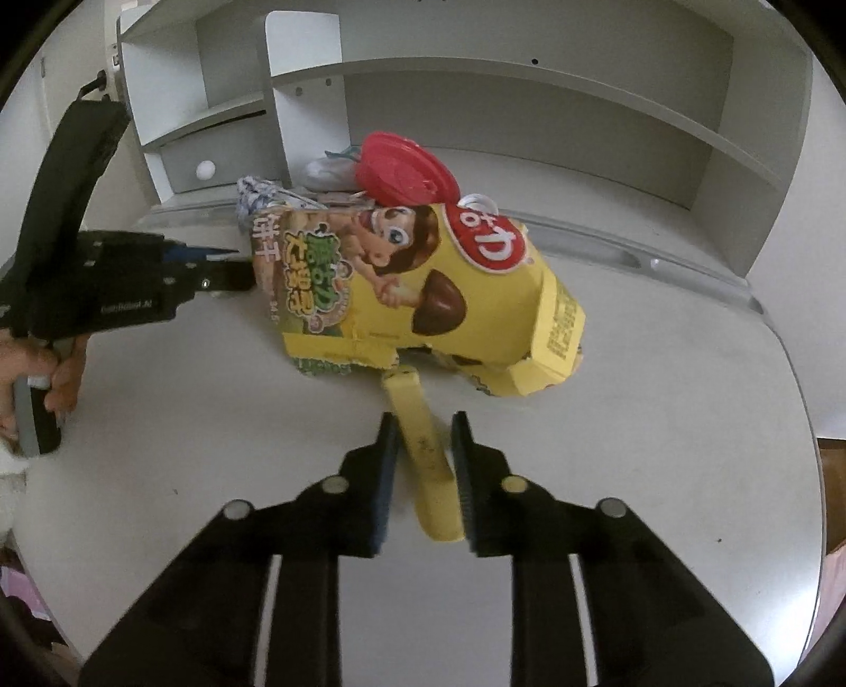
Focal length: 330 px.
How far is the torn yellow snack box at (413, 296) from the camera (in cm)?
13.7
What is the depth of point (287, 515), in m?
0.07
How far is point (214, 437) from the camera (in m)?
0.14
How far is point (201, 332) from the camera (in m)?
0.18
